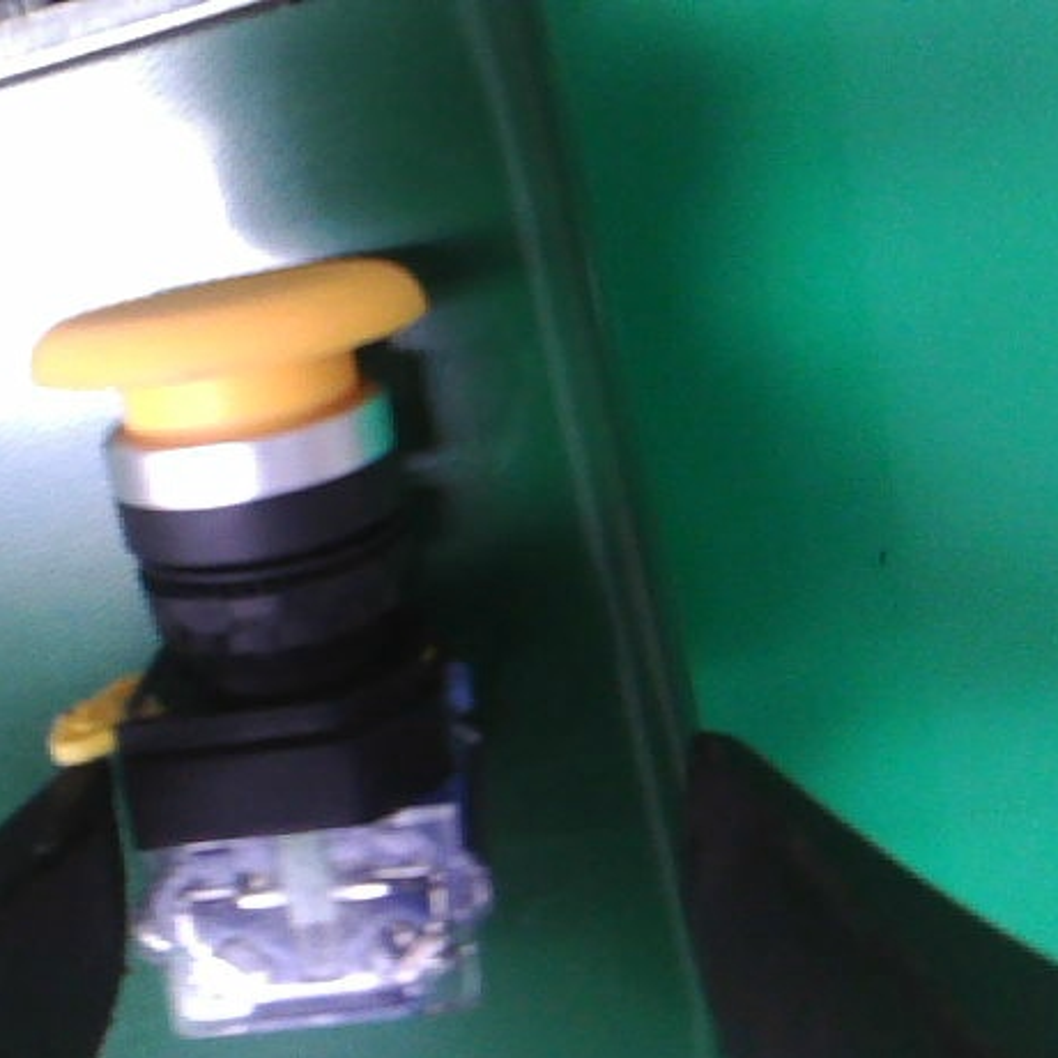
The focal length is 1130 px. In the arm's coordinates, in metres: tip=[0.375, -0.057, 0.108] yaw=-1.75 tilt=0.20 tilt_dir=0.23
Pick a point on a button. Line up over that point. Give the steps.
Button: pixel (263, 670)
Where the gripper would land: (422, 832)
Gap right in the image ~ -0.015 m
Gap up in the image ~ 0.018 m
Image right, in the arm's axes = (cos(yaw), sin(yaw)) = (cos(-1.75), sin(-1.75)) = (-0.178, -0.984)
Image up, in the arm's axes = (-sin(yaw), cos(yaw)) = (0.984, -0.178)
Move = gap right * image right + gap up * image up = -0.015 * (-0.178, -0.984) + 0.018 * (0.984, -0.178) = (0.020, 0.012) m
New position = tip + move = (0.375, -0.057) + (0.020, 0.012) = (0.395, -0.045) m
Distance to move = sqrt(0.020**2 + 0.012**2) = 0.023 m
Already lined up (within 0.02 m)? 0.023 >= 0.02, so no
